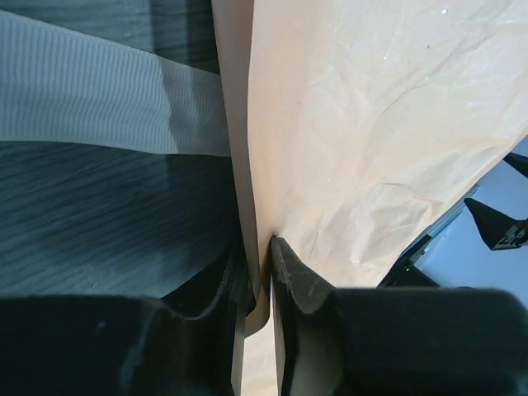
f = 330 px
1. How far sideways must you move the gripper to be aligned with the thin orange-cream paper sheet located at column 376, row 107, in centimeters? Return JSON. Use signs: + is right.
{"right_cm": 5.9}
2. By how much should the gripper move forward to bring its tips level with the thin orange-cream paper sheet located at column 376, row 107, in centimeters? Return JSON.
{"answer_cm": 5.5}
